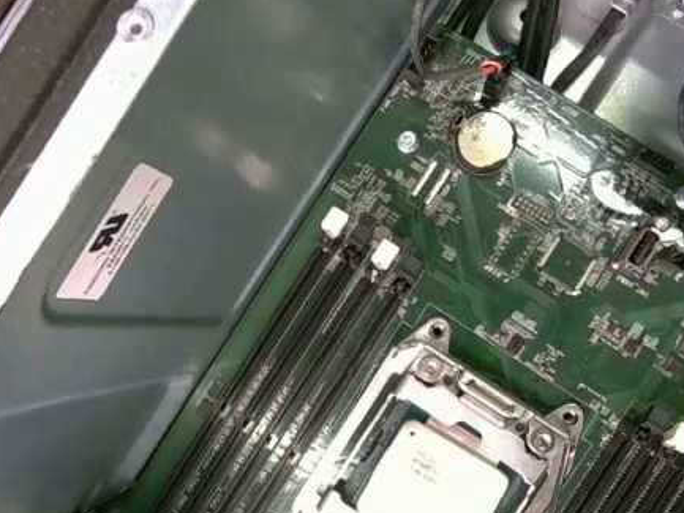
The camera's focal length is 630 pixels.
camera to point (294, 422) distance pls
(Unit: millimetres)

225 mm

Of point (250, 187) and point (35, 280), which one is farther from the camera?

point (250, 187)

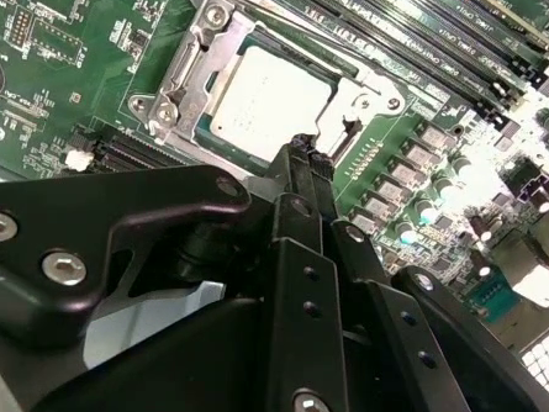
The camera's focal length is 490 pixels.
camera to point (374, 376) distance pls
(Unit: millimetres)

86 mm

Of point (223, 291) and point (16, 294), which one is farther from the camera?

point (223, 291)

